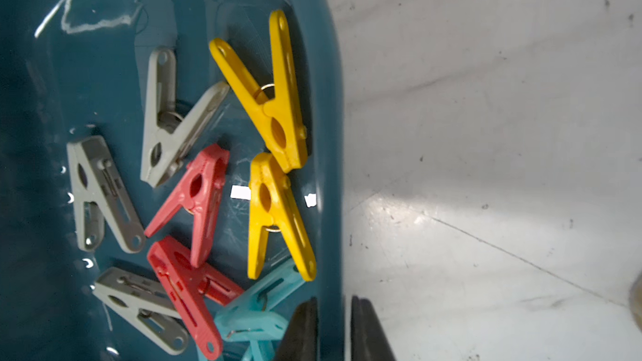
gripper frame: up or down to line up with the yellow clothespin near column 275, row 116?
Up.

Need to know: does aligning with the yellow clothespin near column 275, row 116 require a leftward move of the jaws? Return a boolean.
True

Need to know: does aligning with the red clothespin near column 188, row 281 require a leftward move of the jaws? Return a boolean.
True

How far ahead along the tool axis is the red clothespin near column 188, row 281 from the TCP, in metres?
Around 0.038 m.

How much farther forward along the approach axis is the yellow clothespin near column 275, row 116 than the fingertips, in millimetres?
Around 46 mm.

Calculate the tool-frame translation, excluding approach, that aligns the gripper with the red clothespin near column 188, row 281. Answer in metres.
Left: 0.068 m / down: 0.031 m.

